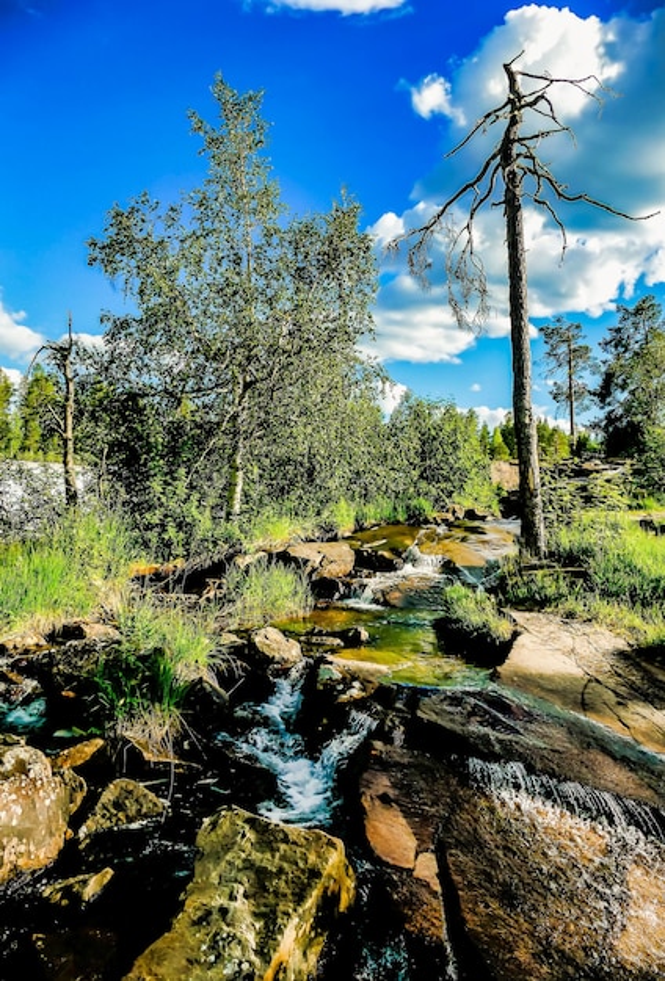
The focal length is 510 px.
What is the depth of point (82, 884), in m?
2.494
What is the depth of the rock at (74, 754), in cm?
359.6
